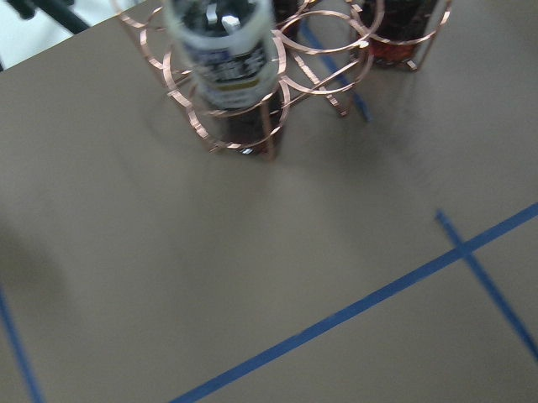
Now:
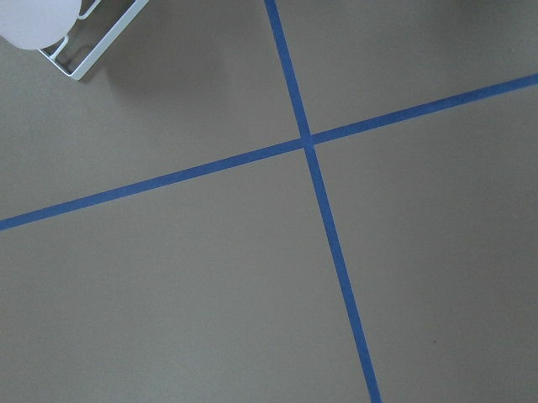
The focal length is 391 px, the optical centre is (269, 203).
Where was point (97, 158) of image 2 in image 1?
out of view
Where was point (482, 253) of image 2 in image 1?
out of view
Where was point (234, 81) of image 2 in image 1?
out of view
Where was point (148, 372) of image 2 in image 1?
out of view
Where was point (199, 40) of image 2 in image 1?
out of view
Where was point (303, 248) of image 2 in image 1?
out of view
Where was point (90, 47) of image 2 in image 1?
out of view
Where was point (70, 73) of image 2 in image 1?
out of view
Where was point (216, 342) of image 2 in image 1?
out of view
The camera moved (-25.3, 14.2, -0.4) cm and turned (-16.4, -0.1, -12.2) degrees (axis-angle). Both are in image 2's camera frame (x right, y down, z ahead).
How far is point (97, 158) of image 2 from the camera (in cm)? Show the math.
In image 1: out of view, so can't triangulate
Depth ≈ 39.0 cm
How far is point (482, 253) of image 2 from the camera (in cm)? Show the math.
In image 1: out of view, so can't triangulate
Depth ≈ 37.0 cm
